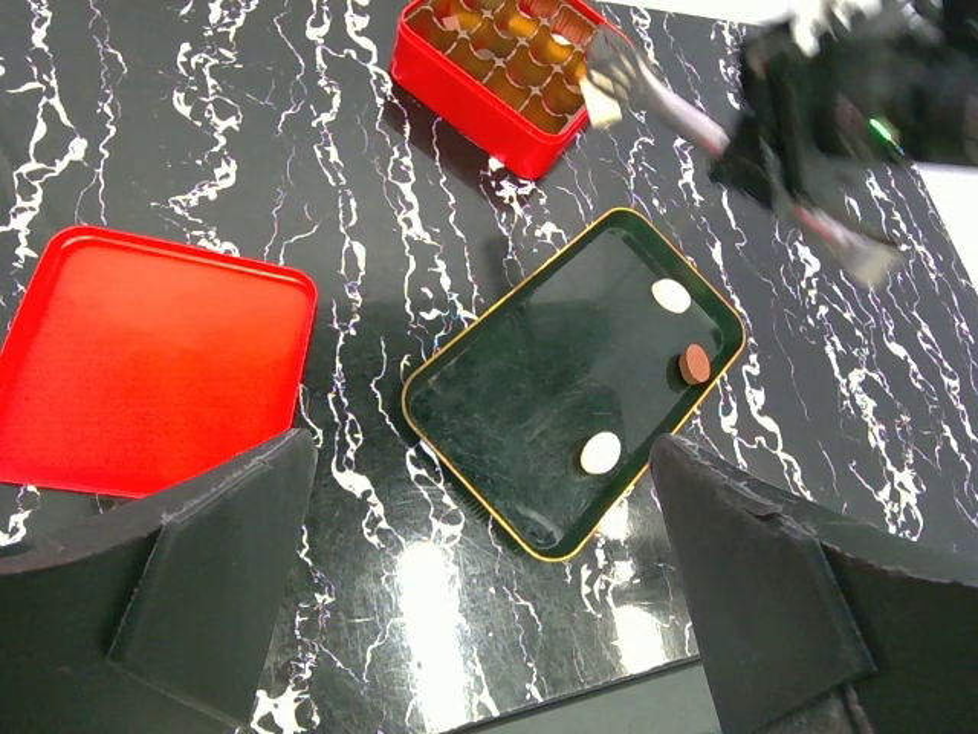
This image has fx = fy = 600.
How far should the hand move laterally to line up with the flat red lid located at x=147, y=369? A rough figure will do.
0.24 metres left.
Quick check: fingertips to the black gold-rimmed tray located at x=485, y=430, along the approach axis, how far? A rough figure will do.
Roughly 0.19 metres.
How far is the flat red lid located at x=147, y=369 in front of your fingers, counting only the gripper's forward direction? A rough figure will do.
Roughly 0.19 metres.
